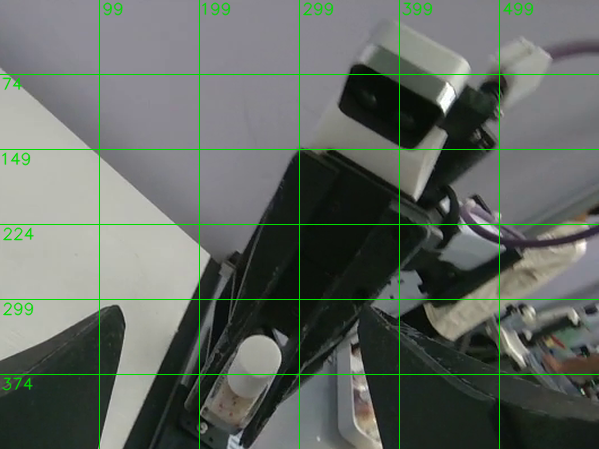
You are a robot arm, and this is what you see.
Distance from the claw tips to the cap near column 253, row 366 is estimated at 2.1 centimeters.
